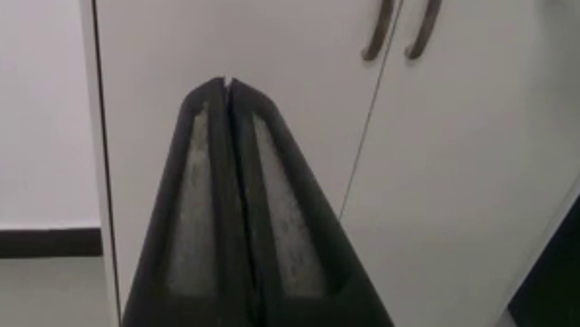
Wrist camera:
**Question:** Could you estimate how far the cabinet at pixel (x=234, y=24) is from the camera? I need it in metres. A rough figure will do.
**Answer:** About 0.53 metres.

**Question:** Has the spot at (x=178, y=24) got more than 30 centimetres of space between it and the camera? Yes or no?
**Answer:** Yes.

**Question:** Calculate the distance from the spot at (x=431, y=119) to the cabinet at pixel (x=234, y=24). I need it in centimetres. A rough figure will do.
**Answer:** About 24 centimetres.

